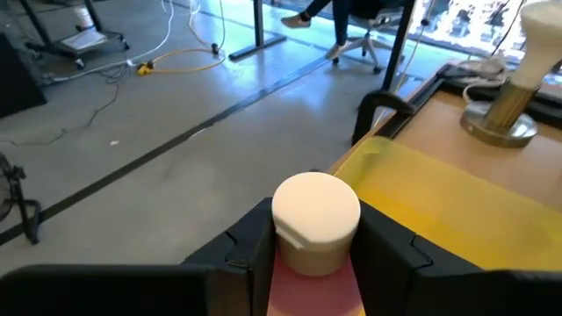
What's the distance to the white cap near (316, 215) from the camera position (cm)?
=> The white cap near (316, 215) sits about 8.6 cm away.
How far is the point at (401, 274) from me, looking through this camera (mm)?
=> 64 mm.
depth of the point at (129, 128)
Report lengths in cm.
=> Estimated at 186.1 cm.
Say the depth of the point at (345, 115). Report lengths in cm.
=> Estimated at 202.4 cm.
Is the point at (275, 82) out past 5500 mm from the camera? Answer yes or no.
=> no
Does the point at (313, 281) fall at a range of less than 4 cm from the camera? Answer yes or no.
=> no
